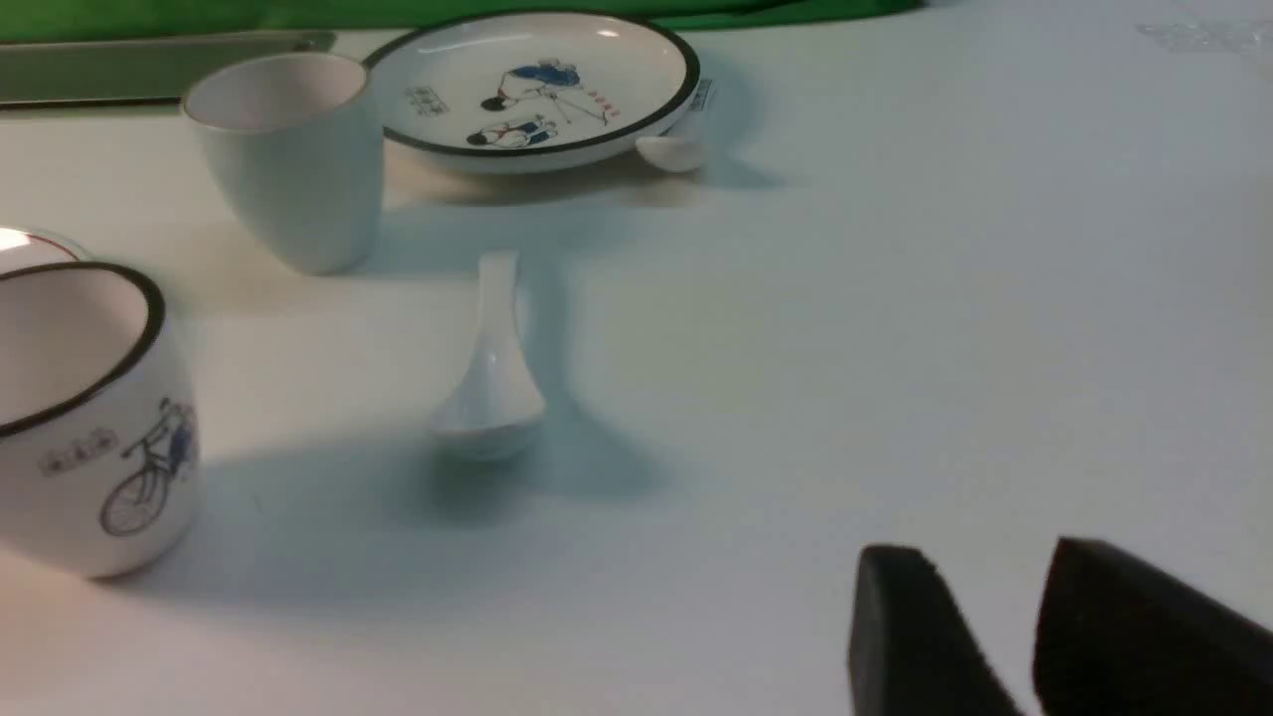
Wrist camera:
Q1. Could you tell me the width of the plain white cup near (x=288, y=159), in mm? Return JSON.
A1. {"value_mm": 65}

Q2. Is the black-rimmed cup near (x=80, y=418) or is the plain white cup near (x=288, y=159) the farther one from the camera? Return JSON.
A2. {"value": "plain white cup"}

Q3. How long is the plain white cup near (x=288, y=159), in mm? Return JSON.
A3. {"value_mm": 93}

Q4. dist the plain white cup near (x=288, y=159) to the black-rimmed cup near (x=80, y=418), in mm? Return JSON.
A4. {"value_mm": 155}

